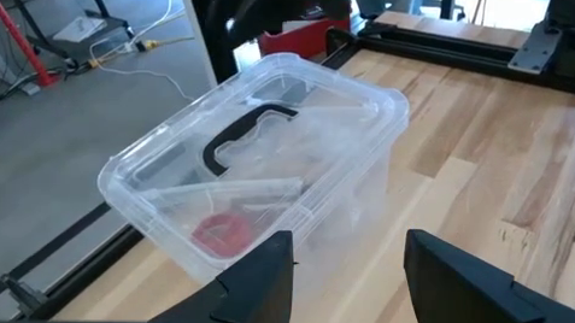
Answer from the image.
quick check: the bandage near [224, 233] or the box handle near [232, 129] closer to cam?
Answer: The bandage
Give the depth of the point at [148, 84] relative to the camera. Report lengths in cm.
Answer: About 251.0 cm
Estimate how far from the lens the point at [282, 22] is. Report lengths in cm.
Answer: About 35.0 cm
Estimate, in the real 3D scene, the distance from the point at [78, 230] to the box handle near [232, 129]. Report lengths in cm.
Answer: About 149.4 cm
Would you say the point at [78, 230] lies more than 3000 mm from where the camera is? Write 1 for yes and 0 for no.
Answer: 0
